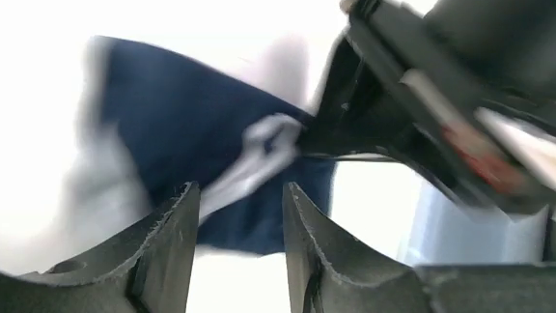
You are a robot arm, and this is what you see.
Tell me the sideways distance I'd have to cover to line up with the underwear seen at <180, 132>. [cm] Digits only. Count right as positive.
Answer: -3.1
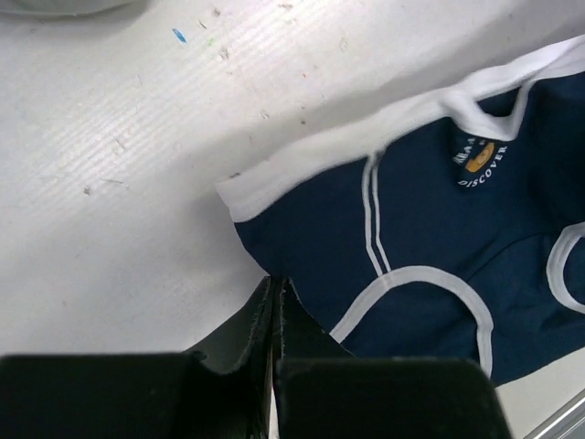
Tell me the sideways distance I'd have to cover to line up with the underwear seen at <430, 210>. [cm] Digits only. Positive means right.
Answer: 7.7
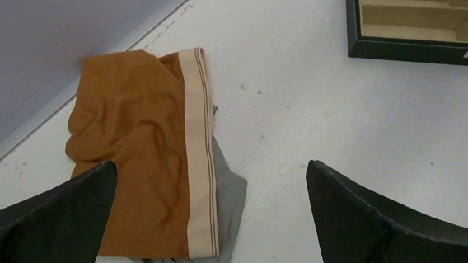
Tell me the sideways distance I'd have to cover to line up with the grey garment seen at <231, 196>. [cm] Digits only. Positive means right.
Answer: 1.1
